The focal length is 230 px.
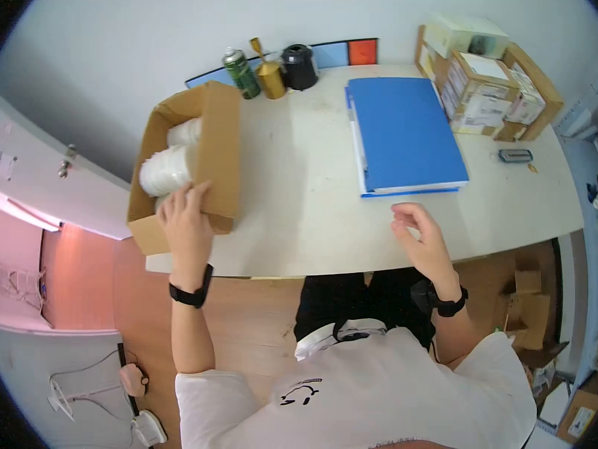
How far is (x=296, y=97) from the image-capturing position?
57.8 cm

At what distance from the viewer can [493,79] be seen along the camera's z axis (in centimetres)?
26.1

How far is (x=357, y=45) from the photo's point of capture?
51.7cm

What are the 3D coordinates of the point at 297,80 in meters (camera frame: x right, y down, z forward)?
(-0.009, -0.408, 0.557)

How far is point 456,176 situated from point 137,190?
0.75 metres

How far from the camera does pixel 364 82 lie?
0.48 metres

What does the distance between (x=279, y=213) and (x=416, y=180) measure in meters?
0.30

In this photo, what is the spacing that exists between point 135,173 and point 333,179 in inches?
19.13

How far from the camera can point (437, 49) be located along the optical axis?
13.69 inches

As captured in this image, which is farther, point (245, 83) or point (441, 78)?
point (245, 83)

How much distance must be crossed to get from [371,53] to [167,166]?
65.9cm

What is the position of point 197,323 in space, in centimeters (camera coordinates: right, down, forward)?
(-17.2, 16.8, 33.5)

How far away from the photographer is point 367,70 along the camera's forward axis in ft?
1.80

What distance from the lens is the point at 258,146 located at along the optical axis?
57.1 centimetres

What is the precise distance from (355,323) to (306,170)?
386mm

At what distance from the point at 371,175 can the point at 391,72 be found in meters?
0.39

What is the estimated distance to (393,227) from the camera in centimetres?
34.0

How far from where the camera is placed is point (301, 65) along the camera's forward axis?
0.52 meters

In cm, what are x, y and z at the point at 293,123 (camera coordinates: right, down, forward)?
(-1.8, -26.2, 55.6)
